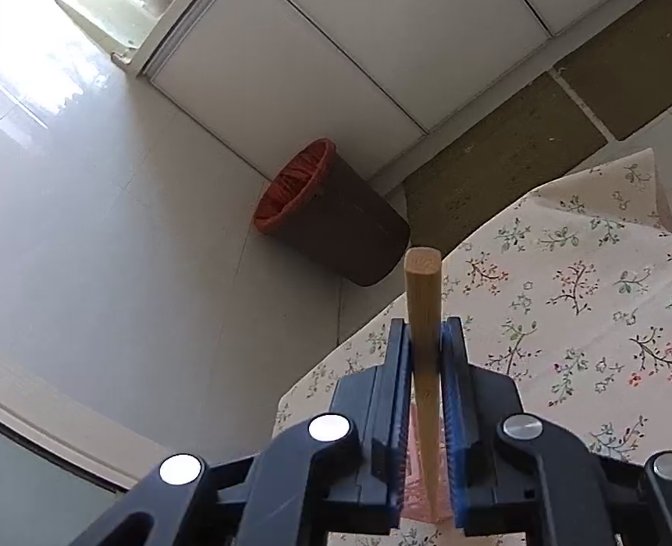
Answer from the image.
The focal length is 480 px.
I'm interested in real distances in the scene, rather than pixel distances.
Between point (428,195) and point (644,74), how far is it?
~595 millimeters
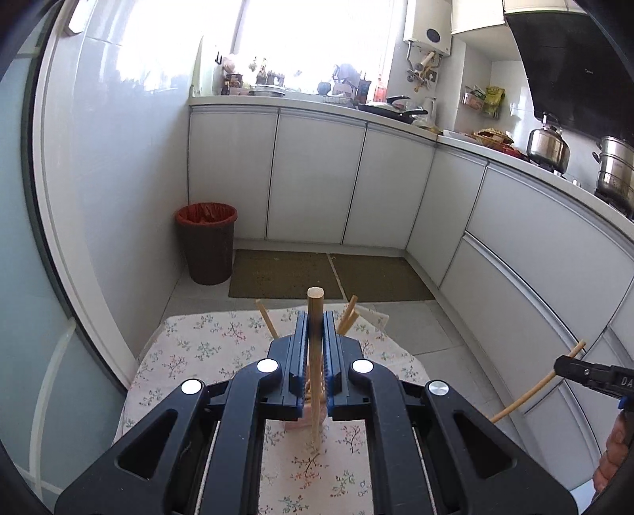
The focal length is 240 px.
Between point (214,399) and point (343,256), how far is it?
~1329 millimeters
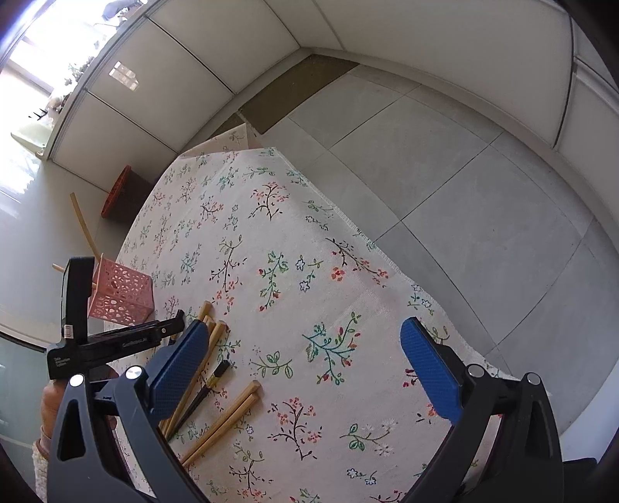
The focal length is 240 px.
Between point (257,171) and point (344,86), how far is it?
~660 millimeters
